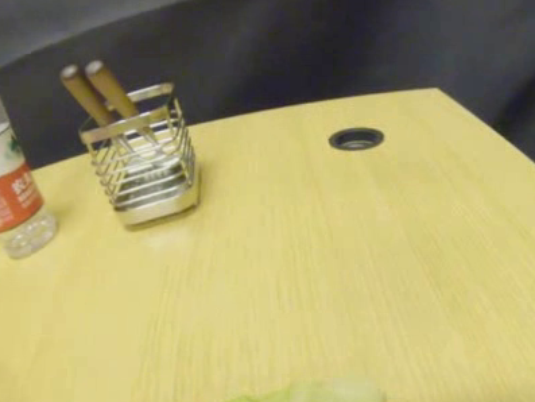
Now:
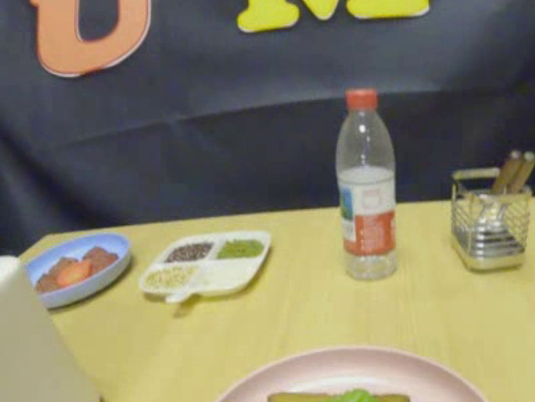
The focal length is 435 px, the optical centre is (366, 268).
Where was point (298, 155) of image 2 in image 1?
[39, 109]
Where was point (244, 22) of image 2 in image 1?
out of view
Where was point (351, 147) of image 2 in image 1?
out of view
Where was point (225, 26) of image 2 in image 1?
out of view
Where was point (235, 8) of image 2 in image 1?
out of view
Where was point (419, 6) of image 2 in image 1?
out of view
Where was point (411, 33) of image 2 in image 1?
out of view
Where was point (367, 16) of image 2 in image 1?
out of view
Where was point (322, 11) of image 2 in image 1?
out of view
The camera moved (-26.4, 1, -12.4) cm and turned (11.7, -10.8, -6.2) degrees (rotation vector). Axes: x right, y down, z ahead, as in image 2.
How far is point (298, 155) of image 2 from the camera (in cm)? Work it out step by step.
Match in image 1: (39, 109)
Lens distortion: too large to triangulate
Depth by eye: about 75.8 cm
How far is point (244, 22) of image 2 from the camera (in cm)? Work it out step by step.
Match in image 1: out of view, so can't triangulate
Depth by eye: about 63.5 cm
